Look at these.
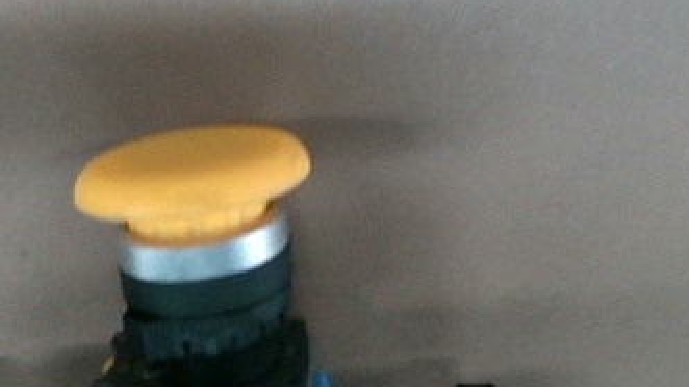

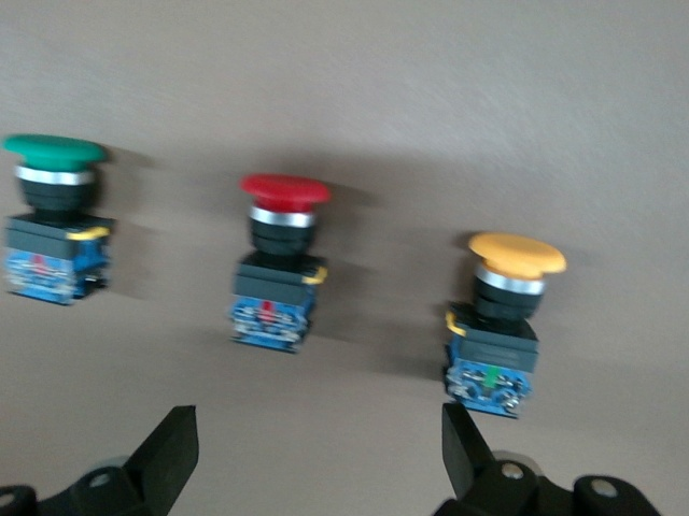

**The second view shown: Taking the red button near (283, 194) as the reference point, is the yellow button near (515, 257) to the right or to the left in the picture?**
right

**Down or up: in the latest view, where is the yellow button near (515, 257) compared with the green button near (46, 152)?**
down

